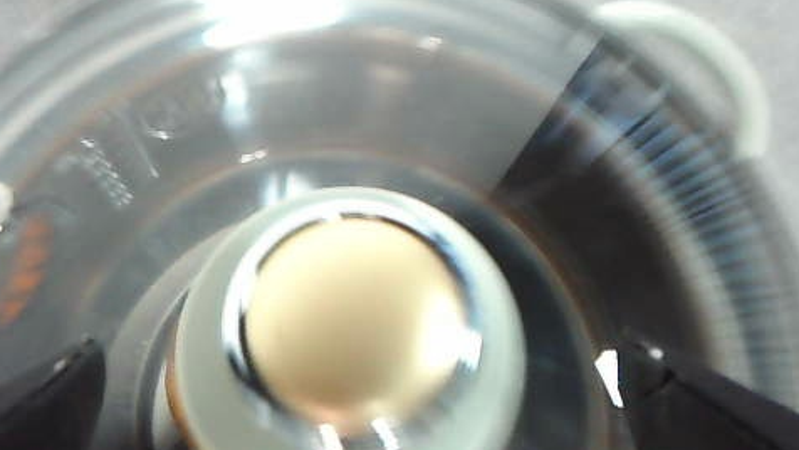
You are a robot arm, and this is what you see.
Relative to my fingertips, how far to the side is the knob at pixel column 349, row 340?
Left by 0.2 centimeters.
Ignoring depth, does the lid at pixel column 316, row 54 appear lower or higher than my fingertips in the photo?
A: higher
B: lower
A
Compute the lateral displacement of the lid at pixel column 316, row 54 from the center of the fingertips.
Left by 1.4 centimeters.
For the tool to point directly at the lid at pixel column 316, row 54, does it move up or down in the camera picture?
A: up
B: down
A
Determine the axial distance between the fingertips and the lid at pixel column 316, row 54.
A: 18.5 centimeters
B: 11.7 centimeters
B
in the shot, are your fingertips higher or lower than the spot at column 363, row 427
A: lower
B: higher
B
